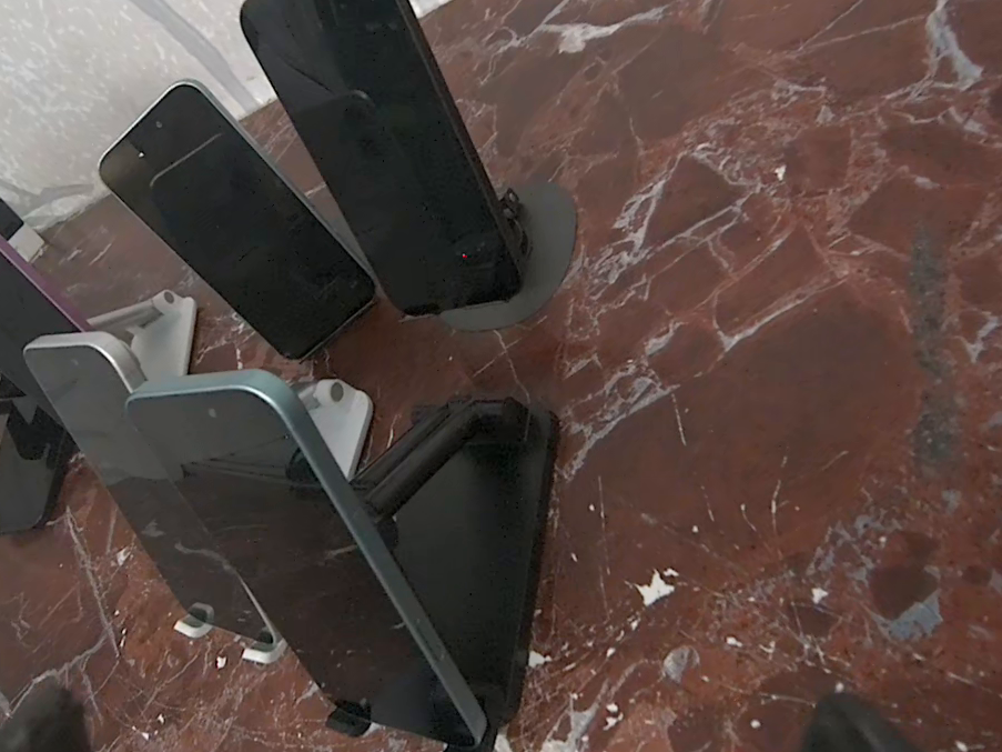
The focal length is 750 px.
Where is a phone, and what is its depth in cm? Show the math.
Pixel: (185, 168)
Edge pixels: (138, 121), (343, 326)
Size in the image = √((343 − 138)² + (326 − 121)²) = 290 px
Actual size ≈ 14.5 cm
Distance from the camera = focal length × actual size / size in the image = 750 × 14.5 / 290 = 37.5 cm
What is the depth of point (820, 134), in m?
0.309
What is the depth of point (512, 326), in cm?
35.7
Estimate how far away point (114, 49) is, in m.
0.669
